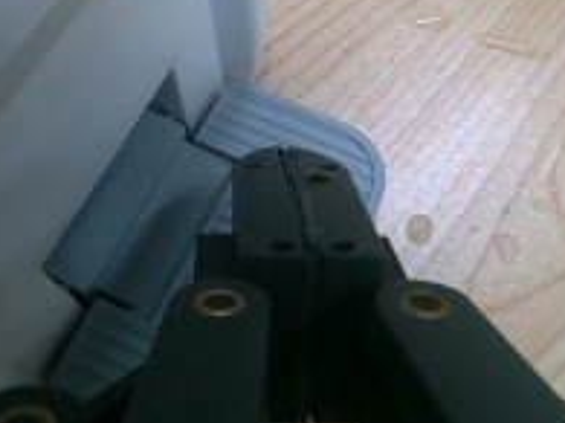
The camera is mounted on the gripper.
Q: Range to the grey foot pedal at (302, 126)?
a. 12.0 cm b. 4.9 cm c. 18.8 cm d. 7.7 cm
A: a. 12.0 cm
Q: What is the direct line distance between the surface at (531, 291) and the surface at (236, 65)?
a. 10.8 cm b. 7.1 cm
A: b. 7.1 cm
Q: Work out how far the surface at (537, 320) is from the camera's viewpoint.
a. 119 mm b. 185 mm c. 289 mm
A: a. 119 mm
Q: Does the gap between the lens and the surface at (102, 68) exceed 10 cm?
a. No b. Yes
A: a. No
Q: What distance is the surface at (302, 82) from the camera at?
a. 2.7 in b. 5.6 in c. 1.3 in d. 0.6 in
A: b. 5.6 in
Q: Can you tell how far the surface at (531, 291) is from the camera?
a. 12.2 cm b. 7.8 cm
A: a. 12.2 cm
